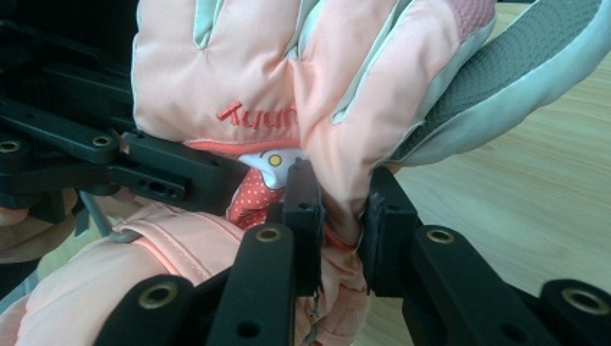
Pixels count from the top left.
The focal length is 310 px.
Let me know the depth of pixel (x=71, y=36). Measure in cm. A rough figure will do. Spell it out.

Fifteen centimetres.

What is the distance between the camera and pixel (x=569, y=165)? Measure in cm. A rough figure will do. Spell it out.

Twenty-three centimetres.

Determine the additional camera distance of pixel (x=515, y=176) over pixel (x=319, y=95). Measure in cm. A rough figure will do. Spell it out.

Sixteen centimetres.

